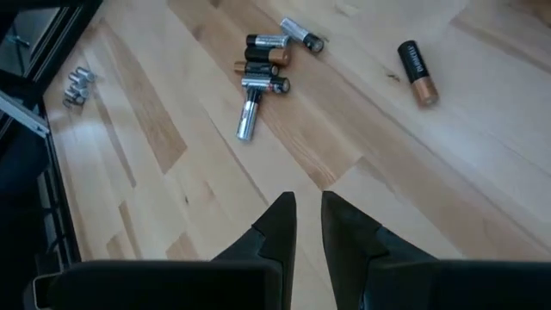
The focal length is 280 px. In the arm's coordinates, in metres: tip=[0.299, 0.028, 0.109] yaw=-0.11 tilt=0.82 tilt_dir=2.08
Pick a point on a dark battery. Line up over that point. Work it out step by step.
Dark battery: at (424, 87)
Spot straight below the gripper: (376, 220)
Offset right in the image ≈ 0.044 m
Offset up in the image ≈ 0.088 m
Image right, in the arm's axes = (cos(yaw), sin(yaw)) = (cos(-0.11), sin(-0.11)) = (0.994, -0.110)
Image up, in the arm's axes = (-sin(yaw), cos(yaw)) = (0.110, 0.994)
Move = offset right · image right + offset up · image up = 0.044 · (0.994, -0.110) + 0.088 · (0.110, 0.994) = (0.053, 0.083) m
Goal = tip + move = (0.299, 0.028) + (0.053, 0.083) = (0.352, 0.111) m
Length of the move = √(0.053² + 0.083²) = 0.098 m
Lined up before moving (within 0.02 m)? 0.098 ≥ 0.02, so no
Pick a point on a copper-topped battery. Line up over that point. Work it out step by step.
Copper-topped battery: at (259, 55)
Spot straight below the gripper: (376, 220)
Offset right in the image ≈ -0.091 m
Offset up in the image ≈ 0.160 m
Image right, in the arm's axes = (cos(yaw), sin(yaw)) = (cos(-0.11), sin(-0.11)) = (0.994, -0.110)
Image up, in the arm's axes = (-sin(yaw), cos(yaw)) = (0.110, 0.994)
Move = offset right · image right + offset up · image up = -0.091 · (0.994, -0.110) + 0.160 · (0.110, 0.994) = (-0.073, 0.169) m
Goal = tip + move = (0.299, 0.028) + (-0.073, 0.169) = (0.226, 0.197) m
Length of the move = √((-0.073)² + 0.169²) = 0.184 m
Lined up before moving (within 0.02 m)? 0.184 ≥ 0.02, so no
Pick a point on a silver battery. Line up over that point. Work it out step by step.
Silver battery: at (245, 128)
Spot straight below the gripper: (376, 220)
Offset right in the image ≈ -0.108 m
Offset up in the image ≈ 0.088 m
Image right, in the arm's axes = (cos(yaw), sin(yaw)) = (cos(-0.11), sin(-0.11)) = (0.994, -0.110)
Image up, in the arm's axes = (-sin(yaw), cos(yaw)) = (0.110, 0.994)
Move = offset right · image right + offset up · image up = -0.108 · (0.994, -0.110) + 0.088 · (0.110, 0.994) = (-0.098, 0.099) m
Goal = tip + move = (0.299, 0.028) + (-0.098, 0.099) = (0.201, 0.127) m
Length of the move = √((-0.098)² + 0.099²) = 0.139 m
Lined up before moving (within 0.02 m)? 0.139 ≥ 0.02, so no
